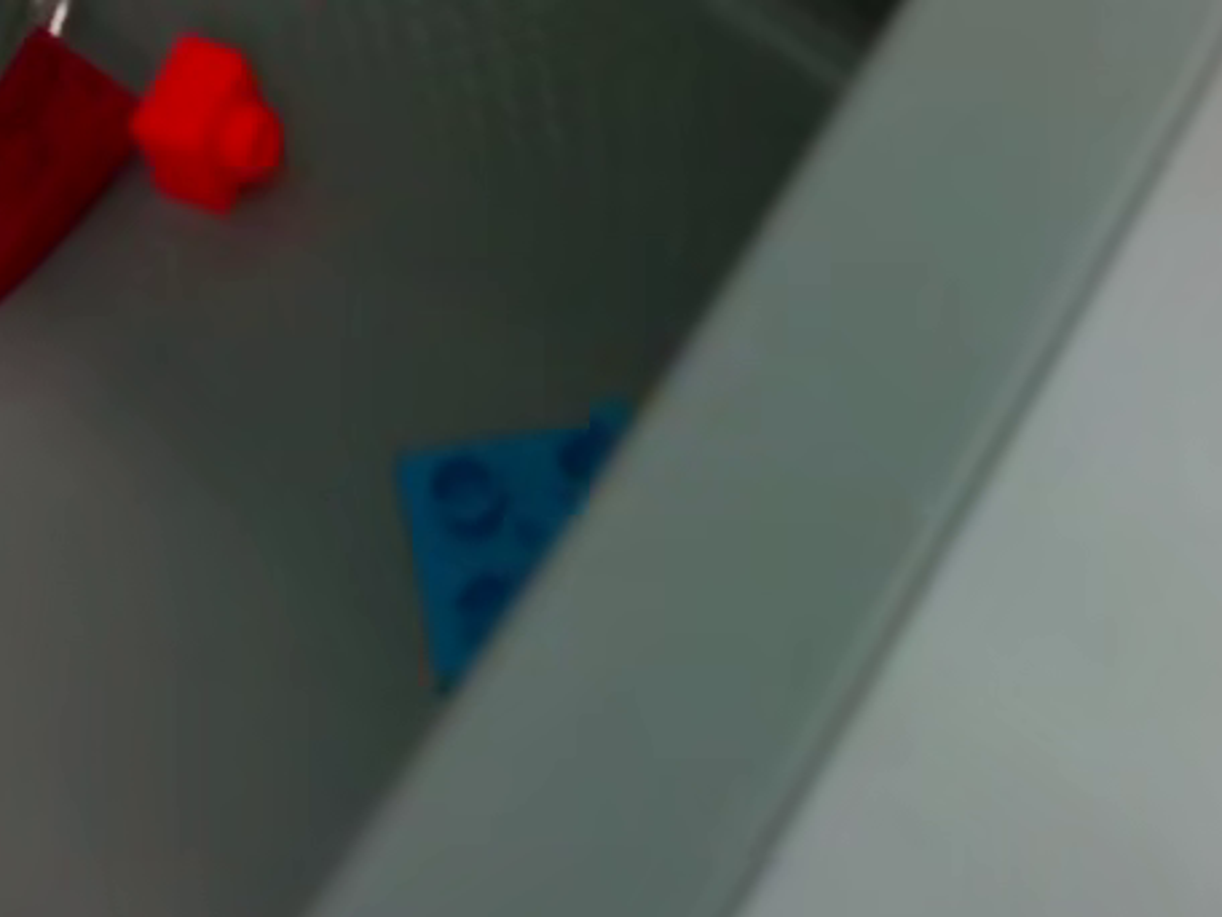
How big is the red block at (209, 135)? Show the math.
Real span ≈ 1.9 cm
Edges: (174, 194), (248, 70)
Apparent span = √((248 − 174)² + (194 − 70)²) = 144 px
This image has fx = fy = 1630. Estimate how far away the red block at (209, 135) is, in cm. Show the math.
Distance = focal length × real span ÷ apparent span = 1630 × 1.9 ÷ 144 = 21.5 cm
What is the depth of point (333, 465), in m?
0.215
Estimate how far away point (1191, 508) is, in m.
0.220
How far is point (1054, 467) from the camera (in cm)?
22.1
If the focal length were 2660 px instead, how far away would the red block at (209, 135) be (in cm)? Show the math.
Distance = focal length × real span ÷ apparent span = 2660 × 1.9 ÷ 144 = 35.1 cm
